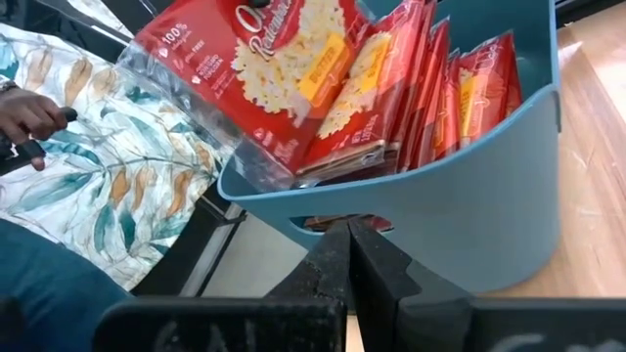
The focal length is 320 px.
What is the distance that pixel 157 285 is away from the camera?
181.4 cm

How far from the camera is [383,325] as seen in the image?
0.219ft

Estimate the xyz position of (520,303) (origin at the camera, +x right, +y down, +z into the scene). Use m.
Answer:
(0.023, 0.014, 0.035)

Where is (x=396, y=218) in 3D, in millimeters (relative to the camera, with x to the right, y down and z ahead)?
(35, 17, 135)

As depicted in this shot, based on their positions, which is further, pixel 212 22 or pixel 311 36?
pixel 311 36

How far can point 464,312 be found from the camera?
3.7cm

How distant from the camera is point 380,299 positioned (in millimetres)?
68

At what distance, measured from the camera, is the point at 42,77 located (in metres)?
1.585

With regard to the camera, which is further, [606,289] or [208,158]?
[208,158]

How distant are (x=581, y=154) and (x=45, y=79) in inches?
83.82

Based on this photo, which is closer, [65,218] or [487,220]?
[487,220]

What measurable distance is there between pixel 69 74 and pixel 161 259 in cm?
112.6

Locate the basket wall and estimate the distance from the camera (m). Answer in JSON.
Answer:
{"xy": [460, 186], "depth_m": 0.113}

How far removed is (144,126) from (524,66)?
2.070 metres

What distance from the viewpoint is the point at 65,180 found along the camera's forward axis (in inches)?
61.72

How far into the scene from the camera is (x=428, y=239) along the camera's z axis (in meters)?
0.144

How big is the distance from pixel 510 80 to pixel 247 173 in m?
0.201

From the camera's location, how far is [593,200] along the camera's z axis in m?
0.179
